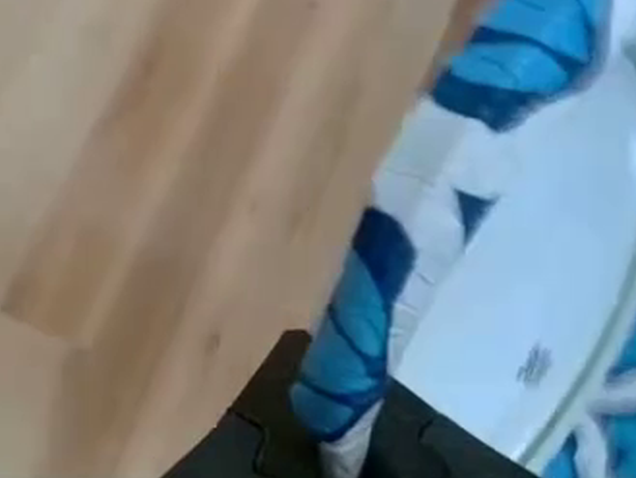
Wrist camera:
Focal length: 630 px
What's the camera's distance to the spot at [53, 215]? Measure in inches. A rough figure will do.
Roughly 12 in from the viewpoint.
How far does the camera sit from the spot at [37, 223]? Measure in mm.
Roughly 290 mm.
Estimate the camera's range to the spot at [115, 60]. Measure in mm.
I'd say 322 mm.
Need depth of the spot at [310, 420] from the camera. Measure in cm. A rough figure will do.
The spot at [310, 420] sits about 7 cm away.
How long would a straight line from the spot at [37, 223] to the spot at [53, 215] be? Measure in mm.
Close to 8 mm.
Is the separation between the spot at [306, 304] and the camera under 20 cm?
No
